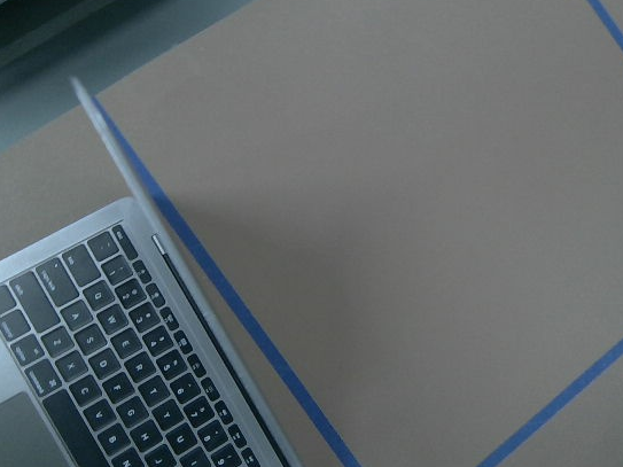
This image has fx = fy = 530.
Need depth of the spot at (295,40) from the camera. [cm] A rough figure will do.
41 cm

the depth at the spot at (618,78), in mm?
451 mm

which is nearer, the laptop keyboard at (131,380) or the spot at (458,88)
the laptop keyboard at (131,380)

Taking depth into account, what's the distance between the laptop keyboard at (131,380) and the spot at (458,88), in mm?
328 mm

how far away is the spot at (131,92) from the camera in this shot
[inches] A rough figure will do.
15 in

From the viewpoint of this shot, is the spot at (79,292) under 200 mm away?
no

